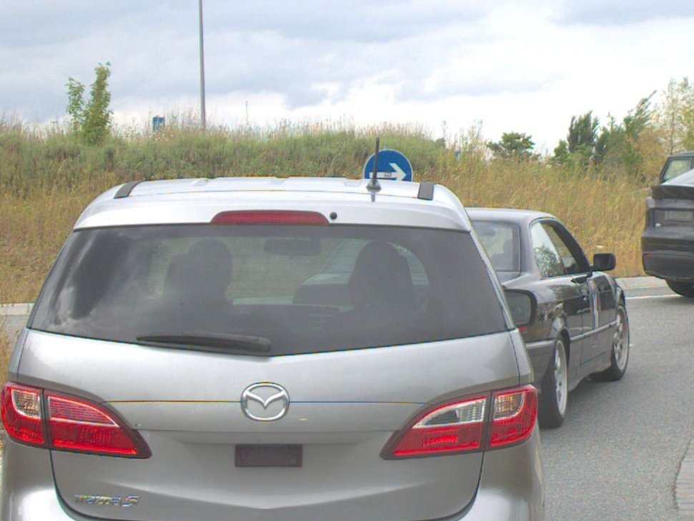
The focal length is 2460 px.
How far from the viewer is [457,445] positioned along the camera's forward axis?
7.28m

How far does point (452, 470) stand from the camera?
7.30m

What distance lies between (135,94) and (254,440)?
1195 inches

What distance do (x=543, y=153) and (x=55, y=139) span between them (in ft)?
25.7

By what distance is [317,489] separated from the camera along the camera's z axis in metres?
7.29

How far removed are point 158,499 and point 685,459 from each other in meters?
7.23

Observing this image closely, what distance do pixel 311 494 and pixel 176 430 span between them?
1.50ft

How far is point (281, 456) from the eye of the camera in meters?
7.51

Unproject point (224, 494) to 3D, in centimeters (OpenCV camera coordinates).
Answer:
(-37, 69, 735)

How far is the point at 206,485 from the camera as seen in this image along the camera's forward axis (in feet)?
24.2

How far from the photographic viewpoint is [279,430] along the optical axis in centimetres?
751

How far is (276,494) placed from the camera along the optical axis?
735 centimetres

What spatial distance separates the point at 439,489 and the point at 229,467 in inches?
25.5

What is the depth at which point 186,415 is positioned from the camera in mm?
7253

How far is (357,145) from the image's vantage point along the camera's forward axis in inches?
1406

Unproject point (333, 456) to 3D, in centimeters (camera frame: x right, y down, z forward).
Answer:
(-4, 59, 749)

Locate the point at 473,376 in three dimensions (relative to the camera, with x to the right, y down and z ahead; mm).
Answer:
(377, 342, 7298)

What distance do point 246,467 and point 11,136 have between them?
90.0 ft
